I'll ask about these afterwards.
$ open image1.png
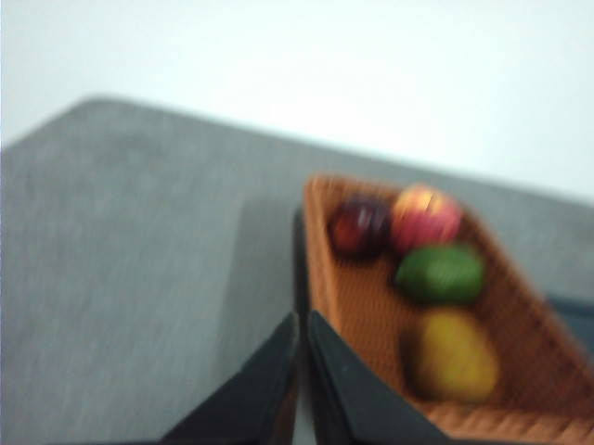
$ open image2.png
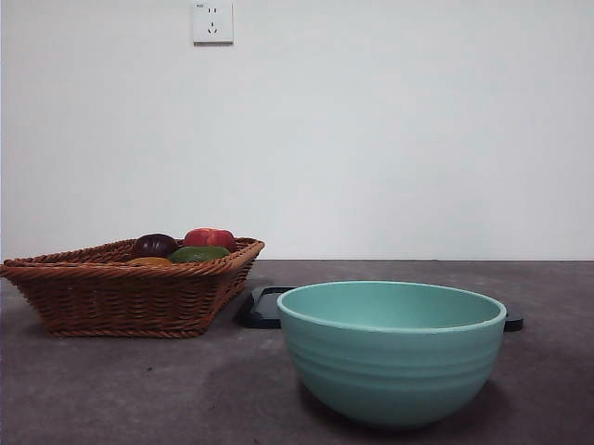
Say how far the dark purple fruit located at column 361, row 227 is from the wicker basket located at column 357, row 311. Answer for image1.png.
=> roughly 8cm
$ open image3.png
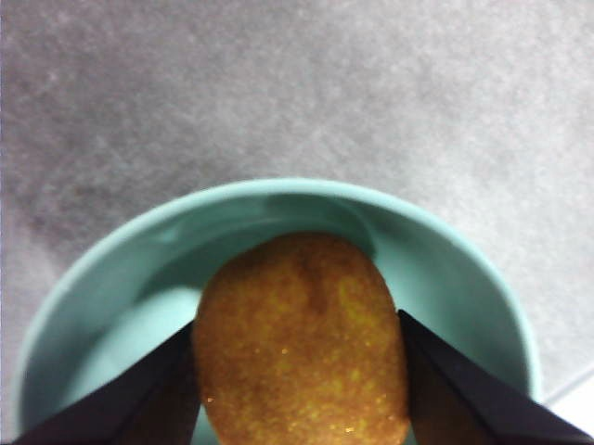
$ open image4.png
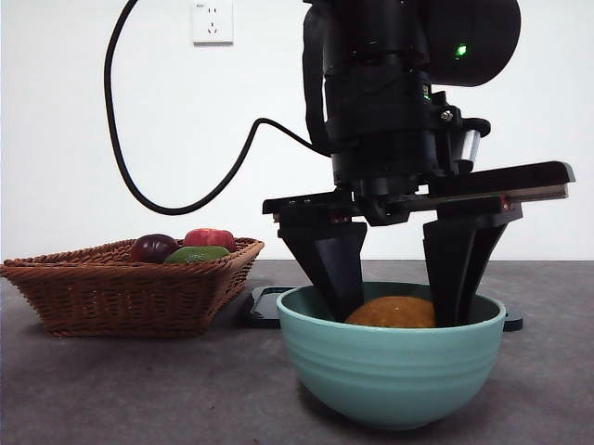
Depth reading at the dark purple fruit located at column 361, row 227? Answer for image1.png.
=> roughly 39cm
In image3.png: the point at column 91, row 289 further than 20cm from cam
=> no
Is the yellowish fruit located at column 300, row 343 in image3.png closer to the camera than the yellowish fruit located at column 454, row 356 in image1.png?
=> yes
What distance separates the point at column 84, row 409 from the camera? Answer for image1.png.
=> roughly 24cm
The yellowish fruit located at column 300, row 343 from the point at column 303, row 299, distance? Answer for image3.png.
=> roughly 1cm
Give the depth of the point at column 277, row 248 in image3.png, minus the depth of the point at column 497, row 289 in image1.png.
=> -28cm
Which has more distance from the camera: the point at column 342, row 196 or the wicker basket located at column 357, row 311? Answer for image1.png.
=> the point at column 342, row 196
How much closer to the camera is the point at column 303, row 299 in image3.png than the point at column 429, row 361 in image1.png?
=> 18cm
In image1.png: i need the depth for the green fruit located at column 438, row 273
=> roughly 36cm
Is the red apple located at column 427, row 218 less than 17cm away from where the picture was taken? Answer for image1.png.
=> no
